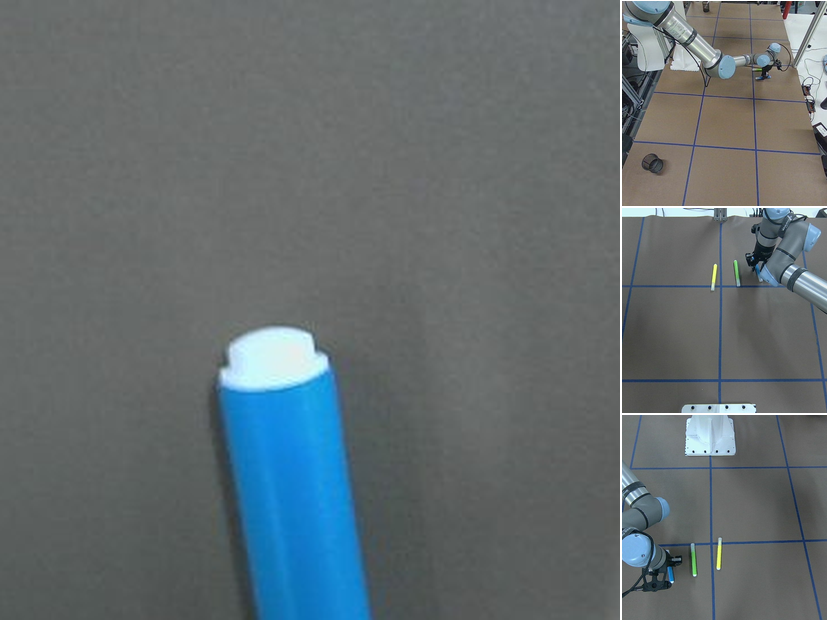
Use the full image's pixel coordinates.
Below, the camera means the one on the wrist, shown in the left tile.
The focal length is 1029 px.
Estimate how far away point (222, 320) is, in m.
0.152
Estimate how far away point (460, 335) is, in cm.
15.0
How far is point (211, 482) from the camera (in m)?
0.154
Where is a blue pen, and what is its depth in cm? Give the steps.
Pixel: (317, 585)
Opposite edges: (245, 569), (360, 551)
Apparent size = √((360 − 245)² + (569 − 551)²) = 116 px
Real size ≈ 1.6 cm
Depth = focal length × real size ÷ apparent size = 1029 × 1.6 ÷ 116 = 14.2 cm
